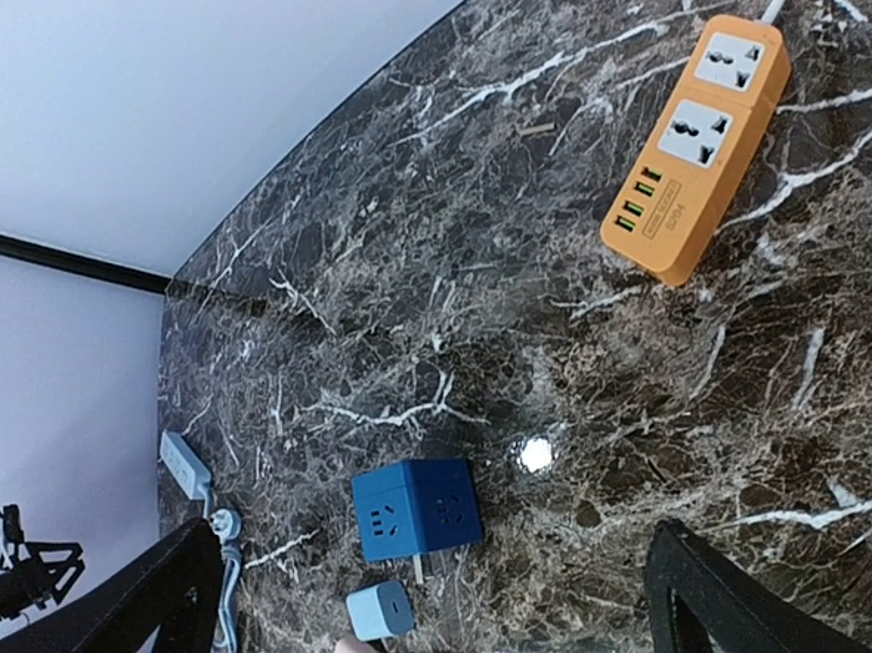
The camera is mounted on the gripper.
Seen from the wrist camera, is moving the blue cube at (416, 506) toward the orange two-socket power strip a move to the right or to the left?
right
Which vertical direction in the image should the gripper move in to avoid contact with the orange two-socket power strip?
down
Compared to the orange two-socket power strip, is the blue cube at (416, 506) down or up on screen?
down
